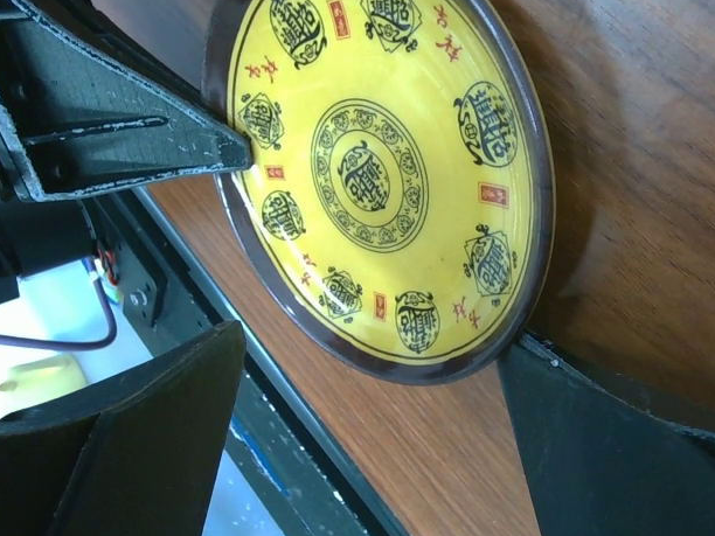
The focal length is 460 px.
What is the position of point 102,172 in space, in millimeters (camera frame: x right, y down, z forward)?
(-102, -38, 186)

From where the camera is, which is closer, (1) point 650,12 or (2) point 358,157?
(1) point 650,12

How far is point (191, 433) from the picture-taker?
107 millimetres

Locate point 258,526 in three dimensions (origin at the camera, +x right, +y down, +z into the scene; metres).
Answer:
(-0.086, 0.224, 0.395)

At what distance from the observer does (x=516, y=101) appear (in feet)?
0.337

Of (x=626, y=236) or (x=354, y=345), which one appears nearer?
(x=626, y=236)

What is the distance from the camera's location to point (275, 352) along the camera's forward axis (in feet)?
0.885

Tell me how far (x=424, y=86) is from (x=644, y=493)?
0.346ft

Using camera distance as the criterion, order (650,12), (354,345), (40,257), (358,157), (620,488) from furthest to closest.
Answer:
(40,257), (354,345), (358,157), (650,12), (620,488)

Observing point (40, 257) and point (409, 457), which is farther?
point (40, 257)

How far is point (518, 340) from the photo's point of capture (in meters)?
0.127

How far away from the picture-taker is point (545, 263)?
111mm

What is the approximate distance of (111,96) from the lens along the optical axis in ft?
0.561

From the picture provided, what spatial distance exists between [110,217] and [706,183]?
342 mm

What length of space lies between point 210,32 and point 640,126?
0.152 meters

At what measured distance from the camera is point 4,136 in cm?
16.4

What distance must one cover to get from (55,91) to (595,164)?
7.10 inches

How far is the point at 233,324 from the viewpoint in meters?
0.142

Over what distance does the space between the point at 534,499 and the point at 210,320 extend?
0.246 meters

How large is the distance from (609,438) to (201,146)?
0.171 m

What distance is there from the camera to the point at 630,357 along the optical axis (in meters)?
0.126

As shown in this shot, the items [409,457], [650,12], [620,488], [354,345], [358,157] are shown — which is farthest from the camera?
[409,457]

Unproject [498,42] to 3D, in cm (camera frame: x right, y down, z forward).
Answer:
(3.1, -5.0, 10.1)
